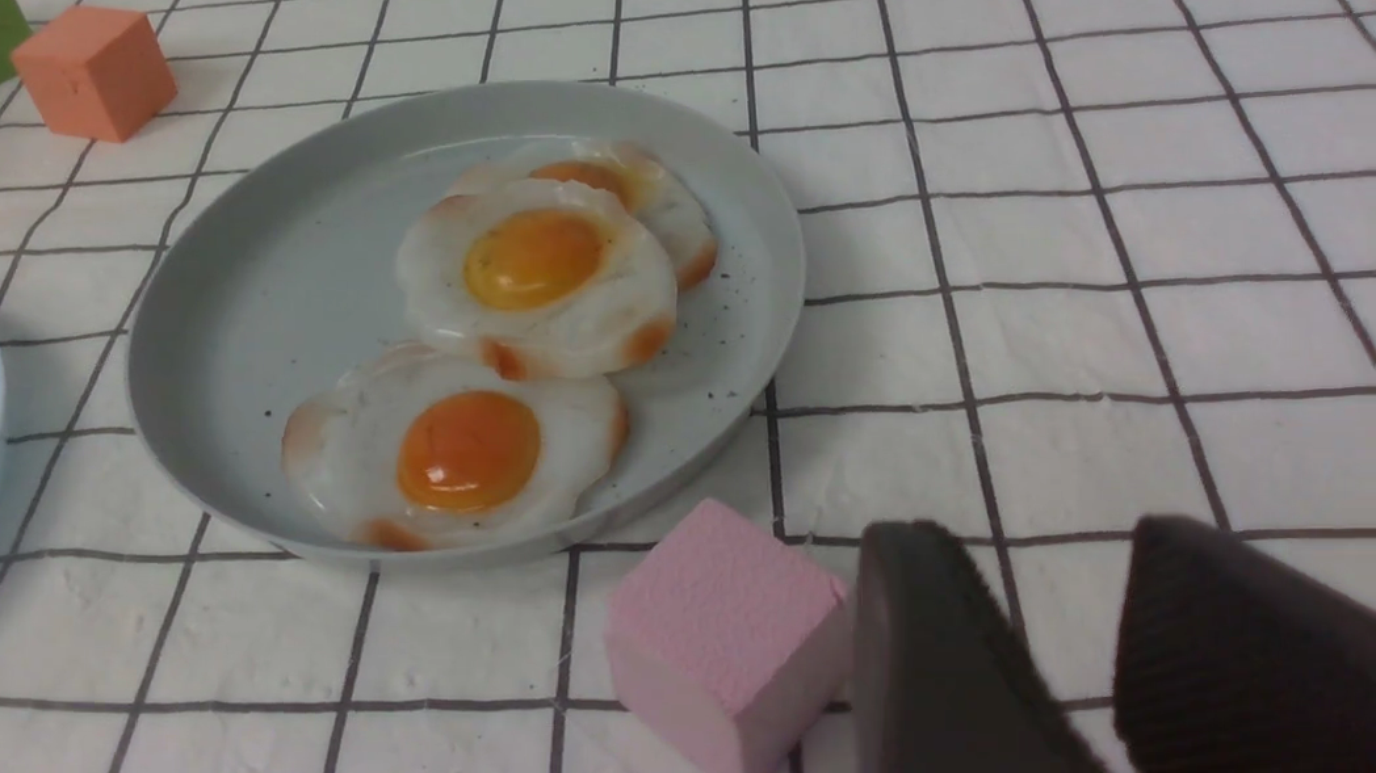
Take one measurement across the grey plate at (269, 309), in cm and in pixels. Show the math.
Actual size ≈ 18.3 cm
Edges: (130, 396), (803, 261)
Size in pixels = √((803 - 130)² + (396 - 261)²) = 686 px
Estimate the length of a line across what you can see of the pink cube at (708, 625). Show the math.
Actual size ≈ 4.7 cm
Edges: (636, 567), (820, 715)
Size in pixels = √((820 - 636)² + (715 - 567)²) = 236 px
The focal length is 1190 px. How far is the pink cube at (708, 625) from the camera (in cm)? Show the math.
Depth = focal length × actual size / size in pixels = 1190 × 4.7 / 236 = 23.7 cm
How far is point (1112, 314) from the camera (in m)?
0.307
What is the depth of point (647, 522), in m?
0.282
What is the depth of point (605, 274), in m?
0.320
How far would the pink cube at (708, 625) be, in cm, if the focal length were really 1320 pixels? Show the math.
Depth = focal length × actual size / size in pixels = 1320 × 4.7 / 236 = 26.3 cm
